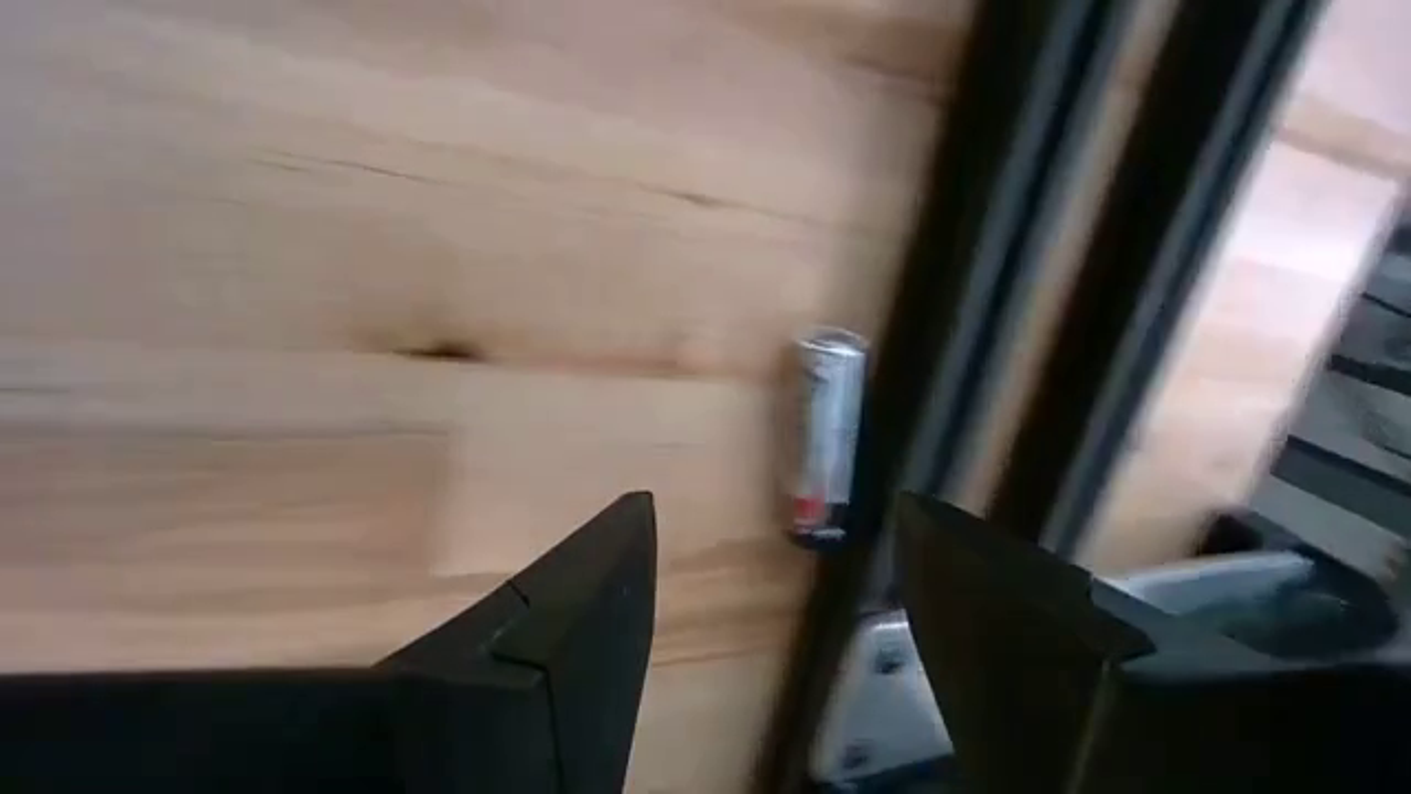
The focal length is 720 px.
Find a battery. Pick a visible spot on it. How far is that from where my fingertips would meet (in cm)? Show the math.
Where the fingertips would meet: pixel (788, 522), depth ≈ 10.9 cm
Battery: pixel (830, 349), depth ≈ 16.3 cm
Ahead = object depth − fingertip depth = 16.3 − 10.9 = 5.4 cm
Right of the fingertips ≈ 1.5 cm
Down from the fingertips ≈ -3.0 cm
Distance = √(ahead² + right² + down²) = √(5.4² + 1.5² + (-3.0)²) = 6.4 cm
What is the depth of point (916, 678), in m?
0.187
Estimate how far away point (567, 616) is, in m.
0.067
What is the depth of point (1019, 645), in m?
0.071
